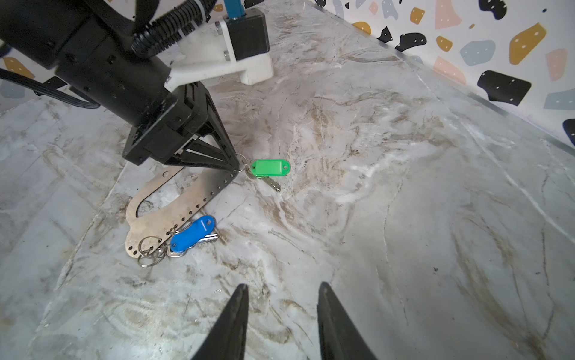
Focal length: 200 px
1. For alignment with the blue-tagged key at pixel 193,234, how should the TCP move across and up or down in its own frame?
0.094 m left; 0.060 m down
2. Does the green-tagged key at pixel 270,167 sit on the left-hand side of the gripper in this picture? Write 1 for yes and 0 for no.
1
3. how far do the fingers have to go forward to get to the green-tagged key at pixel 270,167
roughly 0.166 m
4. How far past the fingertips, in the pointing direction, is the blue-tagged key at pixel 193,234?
roughly 0.108 m
